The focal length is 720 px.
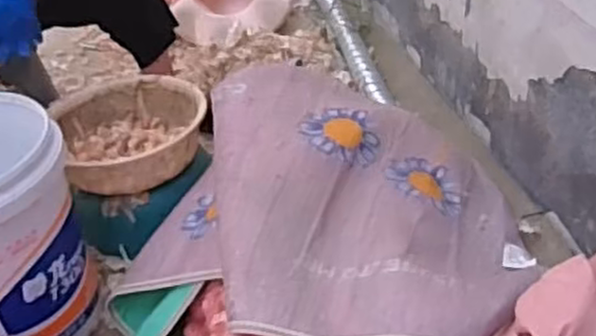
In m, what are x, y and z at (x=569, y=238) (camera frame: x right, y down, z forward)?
(0.465, 0.122, 1.182)

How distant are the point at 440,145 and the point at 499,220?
0.195 metres

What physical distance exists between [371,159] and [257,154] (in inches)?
8.57

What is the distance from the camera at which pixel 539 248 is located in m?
1.266

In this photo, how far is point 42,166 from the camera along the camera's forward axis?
1132 millimetres

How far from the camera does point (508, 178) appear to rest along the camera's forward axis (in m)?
1.379

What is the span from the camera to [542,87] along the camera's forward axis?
1203 millimetres

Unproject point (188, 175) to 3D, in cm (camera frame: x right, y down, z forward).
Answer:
(-20.2, 1.4, 143.7)

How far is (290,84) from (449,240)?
0.409 m

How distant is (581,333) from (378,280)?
0.284 m

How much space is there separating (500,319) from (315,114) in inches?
19.36

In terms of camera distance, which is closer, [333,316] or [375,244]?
[333,316]

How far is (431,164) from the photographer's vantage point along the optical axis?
1.322 meters

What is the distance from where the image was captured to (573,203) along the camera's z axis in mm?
1157

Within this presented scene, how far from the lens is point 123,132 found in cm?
153.3

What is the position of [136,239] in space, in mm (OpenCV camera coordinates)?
(-289, 132, 1399)

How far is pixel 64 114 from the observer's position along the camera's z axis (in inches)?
61.05

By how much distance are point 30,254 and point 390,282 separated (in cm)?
53.3

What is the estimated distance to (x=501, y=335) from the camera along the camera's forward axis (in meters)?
0.949

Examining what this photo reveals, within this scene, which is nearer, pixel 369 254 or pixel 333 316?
pixel 333 316
